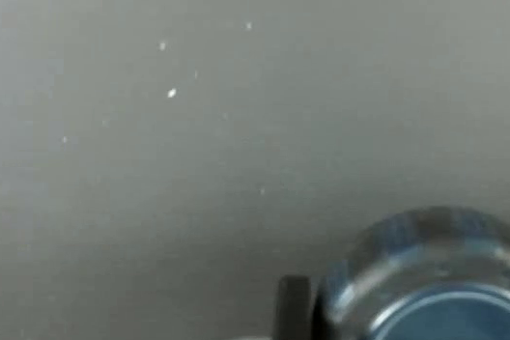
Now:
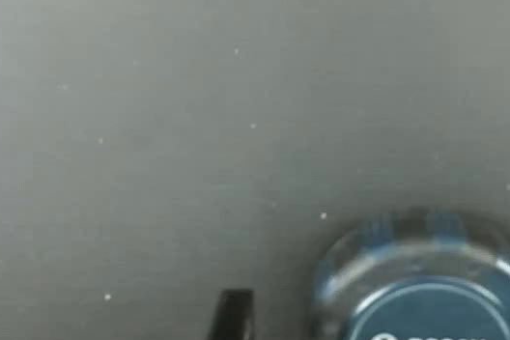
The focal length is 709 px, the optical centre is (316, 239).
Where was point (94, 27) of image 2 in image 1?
[137, 170]
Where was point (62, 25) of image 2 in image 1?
[108, 168]
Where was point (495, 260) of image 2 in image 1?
moved
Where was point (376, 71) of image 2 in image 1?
[386, 207]
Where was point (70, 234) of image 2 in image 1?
out of view
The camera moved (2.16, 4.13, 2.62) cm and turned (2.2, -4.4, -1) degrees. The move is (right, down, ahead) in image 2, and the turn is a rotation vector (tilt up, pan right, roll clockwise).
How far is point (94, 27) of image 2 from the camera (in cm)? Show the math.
Same point in image 1: (137, 170)
Lens distortion: small
Without the rotation = (137, 170) rotated by (-2.2, 4.4, 1) degrees = (195, 196)
Parallax in y = 196 − 27 = 169 px
Pixels from centre = 196 − 239 = -43 px
Depth = (focal length × move down − pixels from centre × move ahead) ÷ parallax = (709 × 4.13 − (-43) × 2.62) ÷ 169 = (2928.17 − (-112.66)) ÷ 169 = 3040.83 ÷ 169 = 18.0 cm
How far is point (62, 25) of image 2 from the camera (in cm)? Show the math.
Same point in image 1: (108, 168)
Lens distortion: small
Without the rotation = (108, 168) rotated by (-2.2, 4.4, 1) degrees = (167, 193)
Parallax in y = 193 − 25 = 168 px
Pixels from centre = 193 − 239 = -46 px
Depth = (focal length × move down − pixels from centre × move ahead) ÷ parallax = (709 × 4.13 − (-46) × 2.62) ÷ 168 = (2928.17 − (-120.52)) ÷ 168 = 3048.69 ÷ 168 = 18.1 cm
